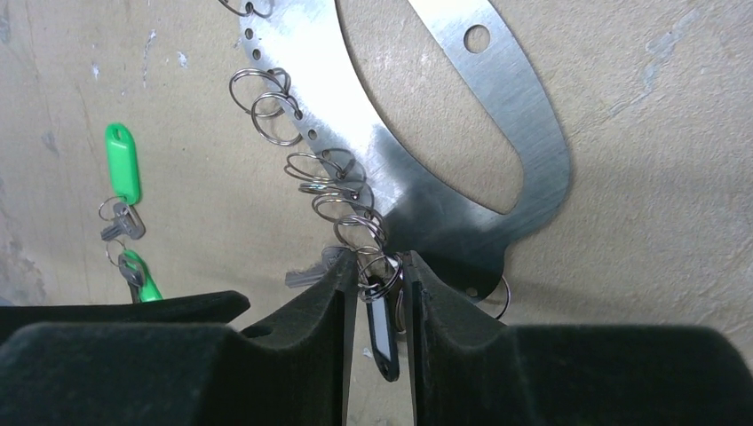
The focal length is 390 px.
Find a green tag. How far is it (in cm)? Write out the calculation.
Pixel: (118, 139)
Edge pixels: (117, 123), (128, 203)
Apparent size = √((128 - 117)² + (203 - 123)²) = 81 px
True size ≈ 4.8 cm
Distance = focal length · true size / apparent size = 390 · 4.8 / 81 = 23.1 cm
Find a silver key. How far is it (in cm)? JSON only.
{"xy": [126, 225], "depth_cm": 24.3}
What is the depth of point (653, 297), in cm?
12.4
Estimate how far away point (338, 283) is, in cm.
10.6
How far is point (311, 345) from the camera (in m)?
0.062
